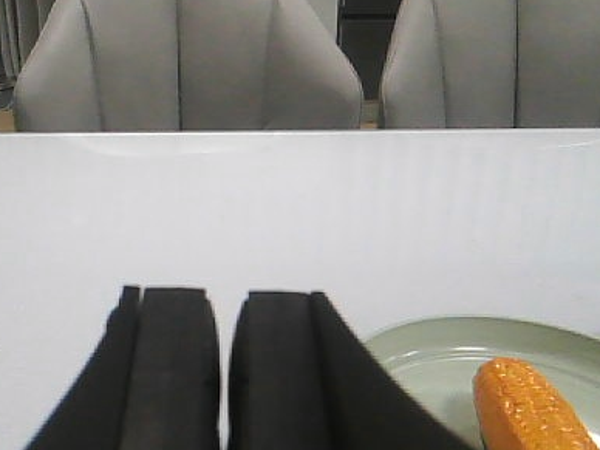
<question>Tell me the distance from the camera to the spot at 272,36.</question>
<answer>109.8 cm</answer>
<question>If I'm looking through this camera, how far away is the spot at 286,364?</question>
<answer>9.9 cm</answer>
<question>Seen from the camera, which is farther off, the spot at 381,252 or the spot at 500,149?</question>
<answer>the spot at 500,149</answer>
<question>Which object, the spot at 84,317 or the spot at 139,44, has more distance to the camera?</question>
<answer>the spot at 139,44</answer>
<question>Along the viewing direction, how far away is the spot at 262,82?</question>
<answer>111.1 cm</answer>
